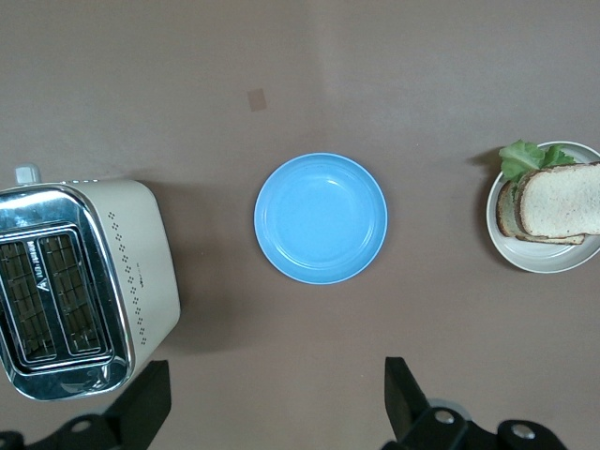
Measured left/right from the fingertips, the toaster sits 22.7 cm to the left.
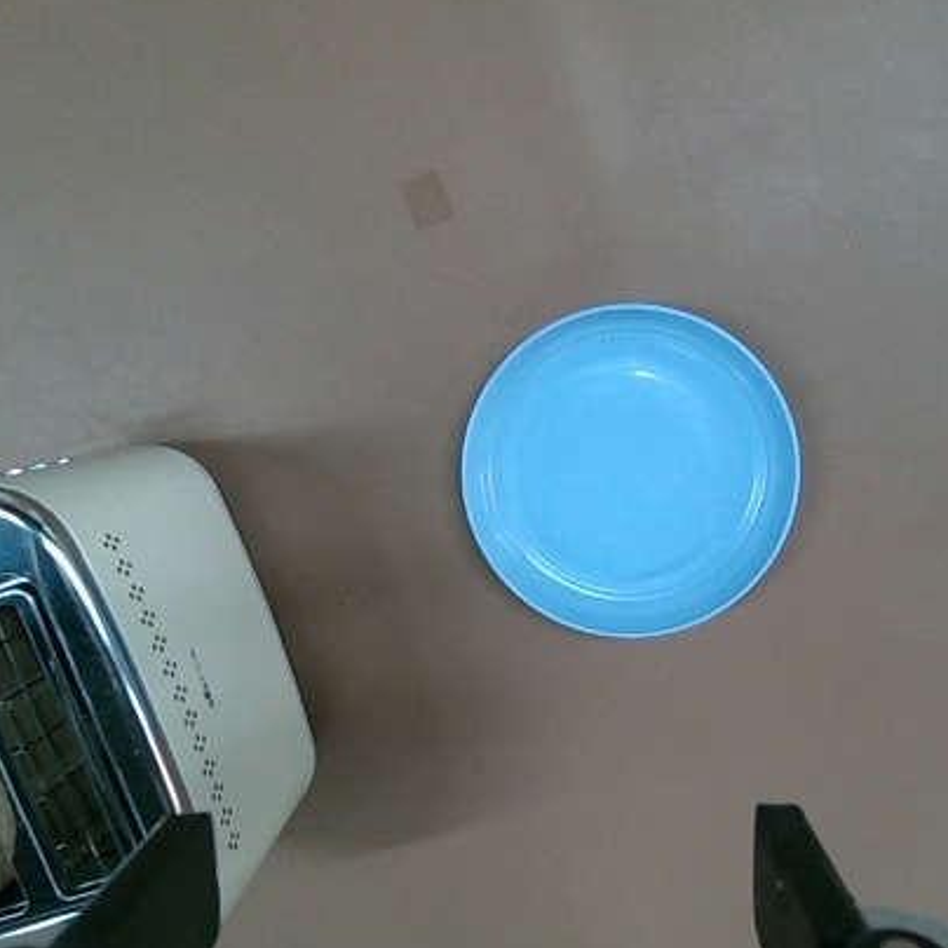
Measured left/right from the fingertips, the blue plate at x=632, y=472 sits 6.0 cm to the right.
